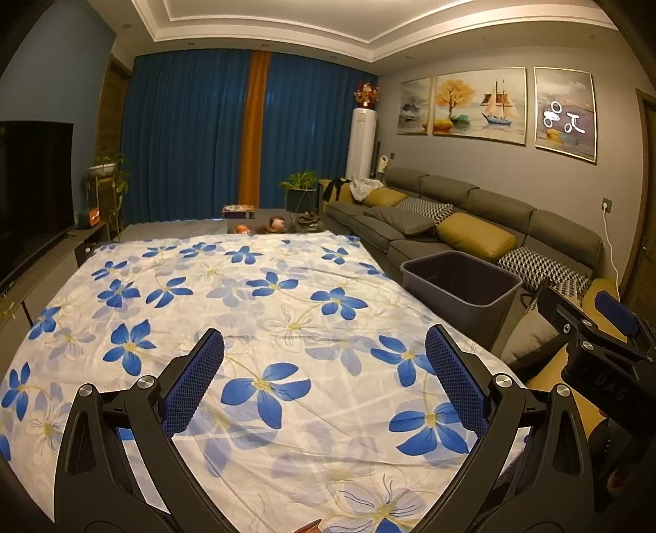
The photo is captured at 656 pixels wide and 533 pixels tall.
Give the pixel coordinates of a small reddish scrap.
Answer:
(310,526)

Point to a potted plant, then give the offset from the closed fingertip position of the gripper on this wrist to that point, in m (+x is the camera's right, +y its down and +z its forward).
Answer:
[301, 189], offset (-0.147, -0.492, 1.420)

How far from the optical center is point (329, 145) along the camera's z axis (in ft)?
10.982

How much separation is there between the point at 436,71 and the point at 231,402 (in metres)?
3.387

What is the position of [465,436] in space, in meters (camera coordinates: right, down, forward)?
(0.156, 0.196, 0.194)

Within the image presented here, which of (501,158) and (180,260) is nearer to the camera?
(180,260)

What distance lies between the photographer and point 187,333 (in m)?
0.317

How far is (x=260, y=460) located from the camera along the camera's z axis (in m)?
0.171

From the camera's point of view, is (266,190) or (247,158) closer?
(247,158)

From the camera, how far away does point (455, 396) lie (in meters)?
0.077

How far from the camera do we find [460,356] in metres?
0.081

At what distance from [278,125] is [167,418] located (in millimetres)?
3524

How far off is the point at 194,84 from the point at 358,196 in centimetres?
263.6

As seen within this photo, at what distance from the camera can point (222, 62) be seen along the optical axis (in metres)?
2.314

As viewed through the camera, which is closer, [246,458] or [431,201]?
[246,458]

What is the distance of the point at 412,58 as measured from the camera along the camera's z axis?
221.9 centimetres

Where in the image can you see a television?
(29, 193)

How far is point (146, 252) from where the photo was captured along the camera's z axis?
53.8 cm

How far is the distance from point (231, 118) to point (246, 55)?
97.8 centimetres

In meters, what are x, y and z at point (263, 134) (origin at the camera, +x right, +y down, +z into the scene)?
(-0.825, -1.686, 2.959)

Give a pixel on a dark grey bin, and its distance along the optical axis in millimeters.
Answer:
(459, 287), 611 millimeters
